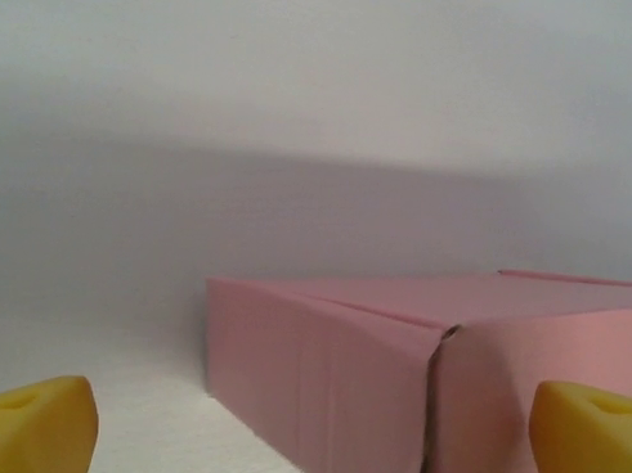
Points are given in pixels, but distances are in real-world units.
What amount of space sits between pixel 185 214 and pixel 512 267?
0.184 m

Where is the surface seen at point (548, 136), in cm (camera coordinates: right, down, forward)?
(14.8, -6.3, 31.6)

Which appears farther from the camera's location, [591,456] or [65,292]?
[65,292]

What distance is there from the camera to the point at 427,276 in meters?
0.239

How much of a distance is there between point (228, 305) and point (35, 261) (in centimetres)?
6.0

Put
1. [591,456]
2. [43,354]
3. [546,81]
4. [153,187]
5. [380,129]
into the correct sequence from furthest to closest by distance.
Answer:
[546,81] → [380,129] → [153,187] → [43,354] → [591,456]

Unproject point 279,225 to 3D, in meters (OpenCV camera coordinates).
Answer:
(-0.014, -0.004, 0.200)

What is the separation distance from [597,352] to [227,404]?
103 mm

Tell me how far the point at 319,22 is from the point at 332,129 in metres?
0.051

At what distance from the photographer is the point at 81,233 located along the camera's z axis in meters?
0.160

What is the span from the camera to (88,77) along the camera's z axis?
167 mm

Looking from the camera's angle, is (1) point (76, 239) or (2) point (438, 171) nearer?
(1) point (76, 239)

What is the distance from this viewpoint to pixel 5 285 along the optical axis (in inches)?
5.76

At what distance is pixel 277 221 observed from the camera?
0.199 m

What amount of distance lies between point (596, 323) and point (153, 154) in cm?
14.4

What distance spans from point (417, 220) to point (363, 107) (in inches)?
2.34

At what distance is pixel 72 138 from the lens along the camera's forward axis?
0.162m

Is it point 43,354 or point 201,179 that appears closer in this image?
point 43,354

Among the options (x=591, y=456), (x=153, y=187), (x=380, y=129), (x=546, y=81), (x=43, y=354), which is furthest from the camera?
(x=546, y=81)

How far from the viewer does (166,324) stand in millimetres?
170

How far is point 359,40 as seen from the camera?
23.9cm

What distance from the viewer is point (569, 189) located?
0.320 metres

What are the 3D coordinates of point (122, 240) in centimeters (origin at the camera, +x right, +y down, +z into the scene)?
(-6.4, 0.1, 16.6)
